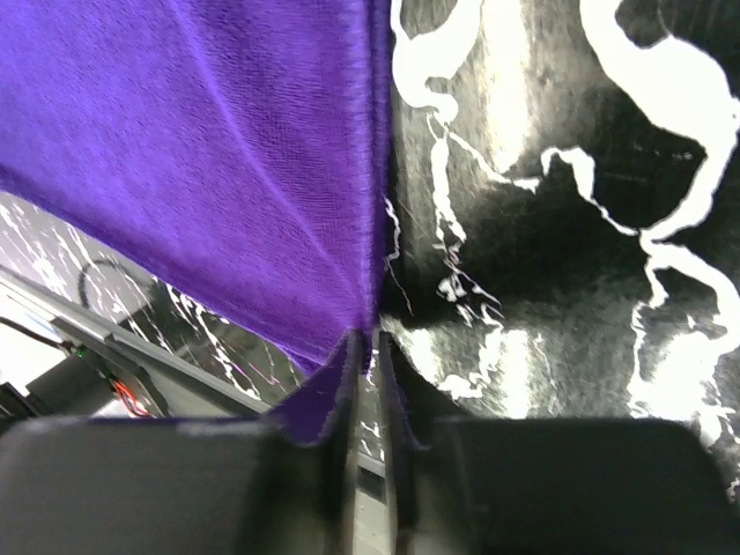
Input: Guess how far point (679,86) is from the lens. Give it in millimetres.
Output: ~73 millimeters
Input: What distance is point (715,193) from the camera at in millimetres?
Output: ~79 millimeters
Input: Could you estimate how much farther point (300,180) is from the camera than point (644,83) in millimetres?
Output: ~60 millimeters
